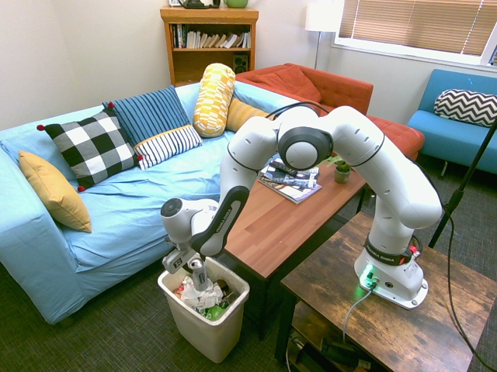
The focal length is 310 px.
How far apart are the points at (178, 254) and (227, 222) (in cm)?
26.0
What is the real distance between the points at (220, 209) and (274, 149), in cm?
21.3
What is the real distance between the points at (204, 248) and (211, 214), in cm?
10.2
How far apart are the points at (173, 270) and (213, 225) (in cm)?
29.0
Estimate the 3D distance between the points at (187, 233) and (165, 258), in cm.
11.9
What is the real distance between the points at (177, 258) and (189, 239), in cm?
9.7
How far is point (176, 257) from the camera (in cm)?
99.1
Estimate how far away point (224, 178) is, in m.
0.809
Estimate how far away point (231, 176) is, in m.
0.792
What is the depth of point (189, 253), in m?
1.038
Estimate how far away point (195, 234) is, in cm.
87.3
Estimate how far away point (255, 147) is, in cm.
75.2
